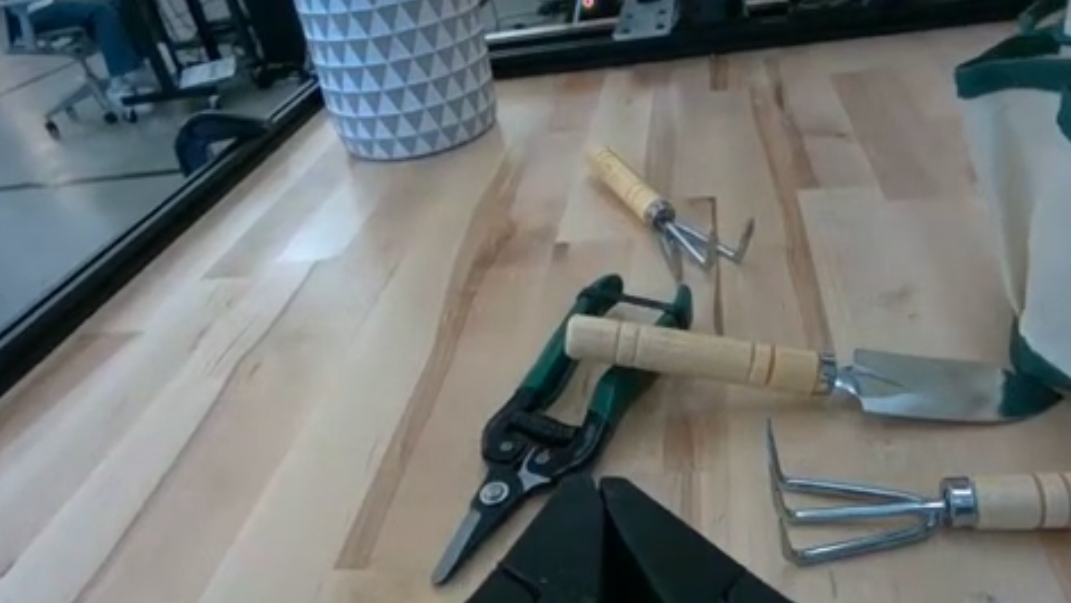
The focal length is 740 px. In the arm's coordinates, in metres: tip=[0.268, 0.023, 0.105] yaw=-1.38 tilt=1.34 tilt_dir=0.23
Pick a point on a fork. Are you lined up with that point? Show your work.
Fork: pixel (958, 506)
Spot straight below the gripper: below the picture
Error right in the picture ≈ 0.105 m
Error up in the picture ≈ 0.081 m
Picture right, in the arm's axes = (cos(yaw), sin(yaw)) = (cos(-1.38), sin(-1.38)) = (0.190, -0.982)
Picture up, in the arm's axes = (-sin(yaw), cos(yaw)) = (0.982, 0.190)
Move = error right × picture right + error up × picture up = 0.105 × (0.190, -0.982) + 0.081 × (0.982, 0.190) = (0.099, -0.088) m
Target = tip + move = (0.268, 0.023) + (0.099, -0.088) = (0.367, -0.065) m
Length of the move = √(0.099² + (-0.088)²) = 0.132 m
Lined up (within 0.02 m)? 0.132 ≥ 0.02, so no
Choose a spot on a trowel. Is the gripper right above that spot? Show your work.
Trowel: pixel (776, 369)
Spot straight below the gripper: below the picture
Error right in the picture ≈ 0.068 m
Error up in the picture ≈ 0.146 m
Picture right, in the arm's axes = (cos(yaw), sin(yaw)) = (cos(-1.38), sin(-1.38)) = (0.190, -0.982)
Picture up, in the arm's axes = (-sin(yaw), cos(yaw)) = (0.982, 0.190)
Move = error right × picture right + error up × picture up = 0.068 × (0.190, -0.982) + 0.146 × (0.982, 0.190) = (0.156, -0.039) m
Target = tip + move = (0.268, 0.023) + (0.156, -0.039) = (0.424, -0.016) m
Length of the move = √(0.156² + (-0.039)²) = 0.161 m
Lined up (within 0.02 m)? 0.161 ≥ 0.02, so no
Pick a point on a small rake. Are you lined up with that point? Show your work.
Small rake: pixel (662, 210)
Spot straight below the gripper: below the picture
Error right in the picture ≈ 0.049 m
Error up in the picture ≈ 0.302 m
Picture right, in the arm's axes = (cos(yaw), sin(yaw)) = (cos(-1.38), sin(-1.38)) = (0.190, -0.982)
Picture up, in the arm's axes = (-sin(yaw), cos(yaw)) = (0.982, 0.190)
Move = error right × picture right + error up × picture up = 0.049 × (0.190, -0.982) + 0.302 × (0.982, 0.190) = (0.306, 0.009) m
Target = tip + move = (0.268, 0.023) + (0.306, 0.009) = (0.574, 0.032) m
Length of the move = √(0.306² + 0.009²) = 0.306 m
Lined up (within 0.02 m)? 0.306 ≥ 0.02, so no
